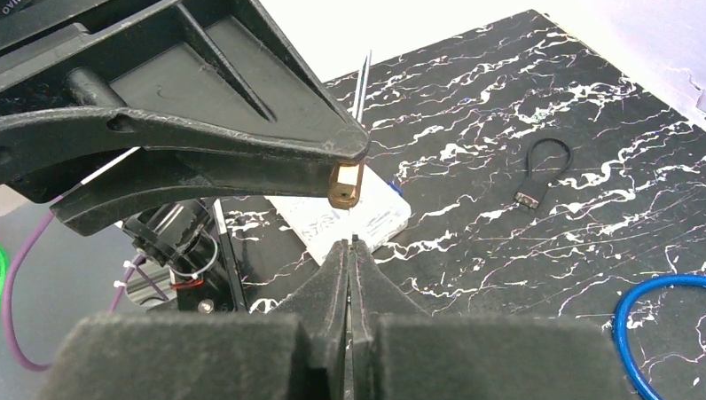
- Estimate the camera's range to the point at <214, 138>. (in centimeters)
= 12.5
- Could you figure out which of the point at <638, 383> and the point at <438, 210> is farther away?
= point at <438, 210>
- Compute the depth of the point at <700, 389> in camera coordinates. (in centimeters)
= 38.2
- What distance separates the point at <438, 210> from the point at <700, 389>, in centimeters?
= 32.7
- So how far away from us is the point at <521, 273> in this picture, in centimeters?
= 47.1
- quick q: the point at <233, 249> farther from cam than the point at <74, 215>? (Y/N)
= Y.
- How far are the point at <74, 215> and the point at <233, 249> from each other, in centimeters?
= 39.7
